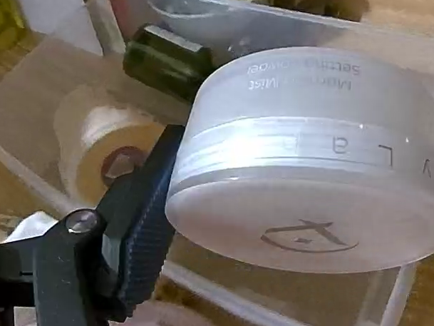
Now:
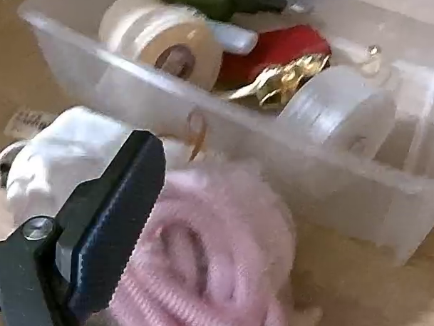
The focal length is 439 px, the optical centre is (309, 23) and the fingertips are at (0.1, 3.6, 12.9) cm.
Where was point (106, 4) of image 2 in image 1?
[58, 99]
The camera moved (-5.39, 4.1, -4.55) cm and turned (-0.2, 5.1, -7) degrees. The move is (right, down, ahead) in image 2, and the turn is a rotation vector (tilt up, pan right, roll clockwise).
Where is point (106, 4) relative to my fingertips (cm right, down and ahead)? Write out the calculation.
Same point in image 1: (58, 99)
Lens distortion: too large to triangulate
Estimated depth ≈ 29.7 cm
Right of the camera ≈ -14.9 cm
Down from the camera ≈ -1.4 cm
Offset = (right, down, depth) - fingertips = (-14.9, -1.4, 29.7) - (0.1, 3.6, 12.9) = (-15.0, -5.0, 16.8) cm
If I closed now, would that point be between the fingertips? no
